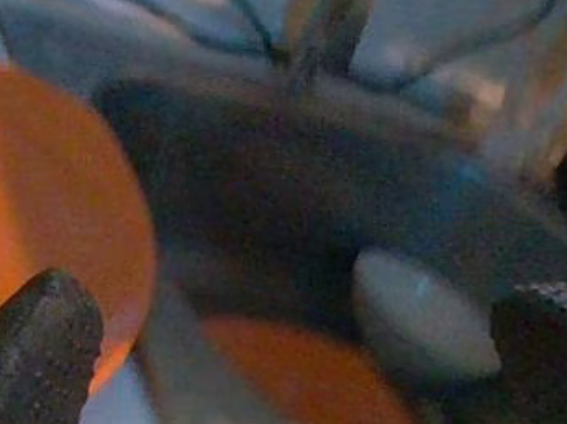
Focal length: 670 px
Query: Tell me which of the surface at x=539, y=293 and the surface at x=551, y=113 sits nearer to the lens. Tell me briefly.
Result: That would be the surface at x=539, y=293.
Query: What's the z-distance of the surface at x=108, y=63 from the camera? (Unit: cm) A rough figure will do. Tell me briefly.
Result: Approximately 43 cm.
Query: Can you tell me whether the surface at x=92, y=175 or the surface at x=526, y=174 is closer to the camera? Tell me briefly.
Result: The surface at x=92, y=175, I think.
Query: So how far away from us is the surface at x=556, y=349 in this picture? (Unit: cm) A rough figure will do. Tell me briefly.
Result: Roughly 9 cm from the viewpoint.
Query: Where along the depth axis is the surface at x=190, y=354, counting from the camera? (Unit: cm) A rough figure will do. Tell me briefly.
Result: It's roughly 24 cm from the lens.
